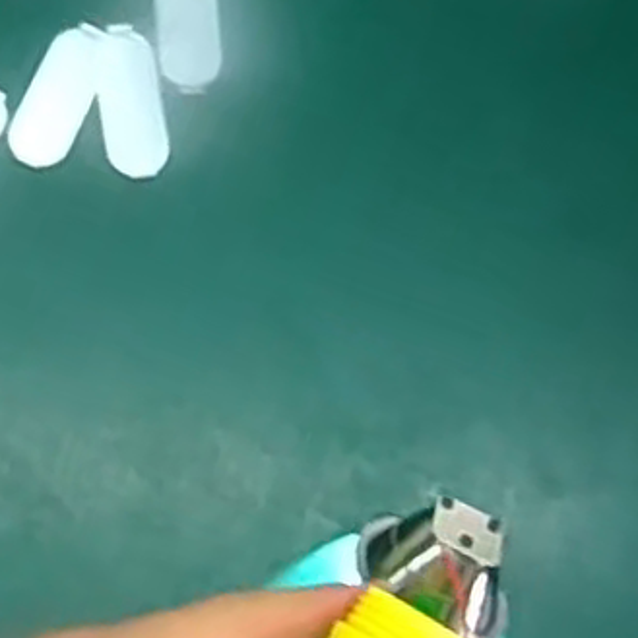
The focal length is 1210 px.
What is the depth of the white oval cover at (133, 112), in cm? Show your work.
Edges: (116, 25), (143, 179)
Real span: about 5.0 cm
Apparent span = sqrt((143 - 116)^2 + (179 - 25)^2) = 156 px
Depth = focal length * real span / apparent span = 1210 * 5.0 / 156 = 38.8 cm
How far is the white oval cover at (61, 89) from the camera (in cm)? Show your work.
Edges: (95, 27), (25, 165)
Real span: about 4.9 cm
Apparent span = sqrt((95 - 25)^2 + (165 - 27)^2) = 155 px
Depth = focal length * real span / apparent span = 1210 * 4.9 / 155 = 38.3 cm
